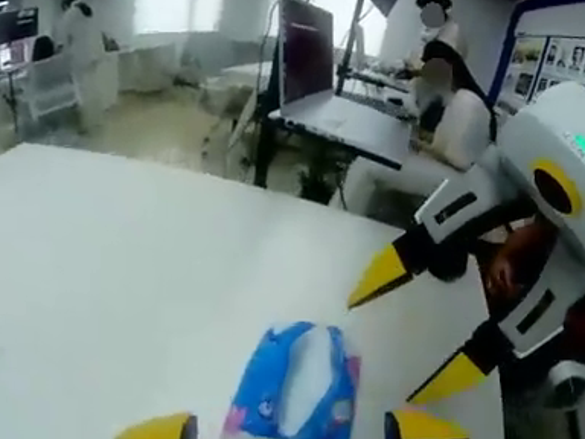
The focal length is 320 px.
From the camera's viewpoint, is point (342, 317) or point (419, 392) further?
point (342, 317)

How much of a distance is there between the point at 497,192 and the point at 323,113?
1.883ft

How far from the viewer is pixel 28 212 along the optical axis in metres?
0.430

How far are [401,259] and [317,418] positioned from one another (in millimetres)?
133

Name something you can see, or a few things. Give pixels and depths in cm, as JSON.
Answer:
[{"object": "white table", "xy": [52, 307], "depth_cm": 29.2}, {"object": "small flowered tissue pack", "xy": [291, 395], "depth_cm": 21.2}, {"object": "monitor", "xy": [303, 48], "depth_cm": 61.6}]

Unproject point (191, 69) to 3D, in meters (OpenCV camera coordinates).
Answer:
(-1.390, -2.157, 4.035)

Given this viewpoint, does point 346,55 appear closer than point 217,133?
Yes

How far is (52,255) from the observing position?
0.359 m

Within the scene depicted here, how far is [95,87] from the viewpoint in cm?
266.0

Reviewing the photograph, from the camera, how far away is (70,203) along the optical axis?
46.6 centimetres

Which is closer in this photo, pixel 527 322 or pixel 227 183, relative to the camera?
pixel 527 322

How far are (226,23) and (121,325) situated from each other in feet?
15.014

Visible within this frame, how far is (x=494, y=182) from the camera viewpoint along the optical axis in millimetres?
147

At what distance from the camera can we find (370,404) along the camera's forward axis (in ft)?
0.874

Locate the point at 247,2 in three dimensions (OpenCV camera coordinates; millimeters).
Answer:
(-592, -3012, 3651)

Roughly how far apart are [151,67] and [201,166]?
259.8cm

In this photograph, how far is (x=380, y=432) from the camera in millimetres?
243

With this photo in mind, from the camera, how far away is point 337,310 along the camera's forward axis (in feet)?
1.197
